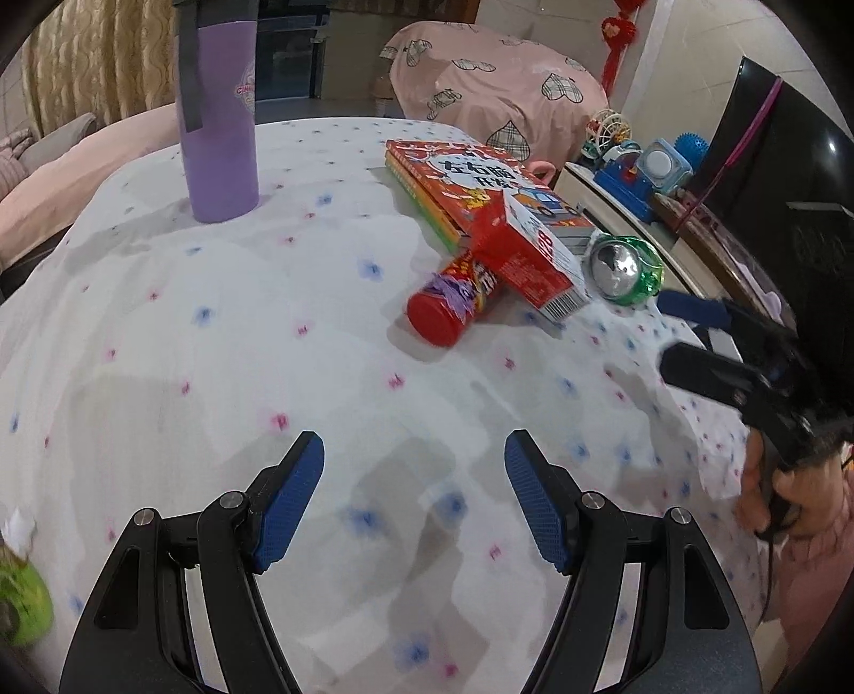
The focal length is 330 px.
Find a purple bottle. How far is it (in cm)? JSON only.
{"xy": [212, 186], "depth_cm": 19.9}
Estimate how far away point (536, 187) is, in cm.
30.1
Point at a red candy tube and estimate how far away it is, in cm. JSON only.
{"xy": [449, 302], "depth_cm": 17.0}
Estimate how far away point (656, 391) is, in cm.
19.7
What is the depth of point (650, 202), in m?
0.831
